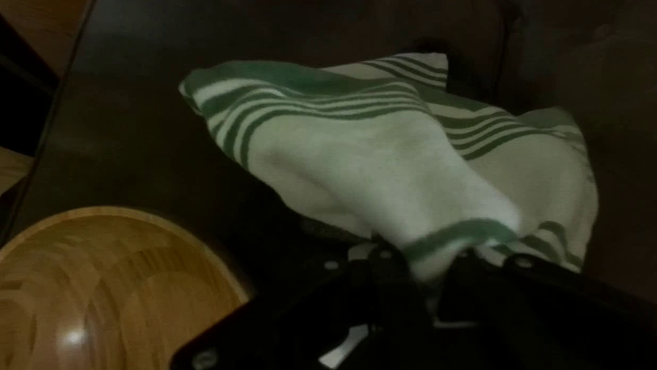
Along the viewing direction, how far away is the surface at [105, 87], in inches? 19.8 in
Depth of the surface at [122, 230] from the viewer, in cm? 38.9 cm
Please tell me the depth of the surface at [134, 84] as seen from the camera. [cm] 50.0 cm
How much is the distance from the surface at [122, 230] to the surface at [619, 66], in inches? 22.1 in
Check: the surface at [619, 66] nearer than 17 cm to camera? no
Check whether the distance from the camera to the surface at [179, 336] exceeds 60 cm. no
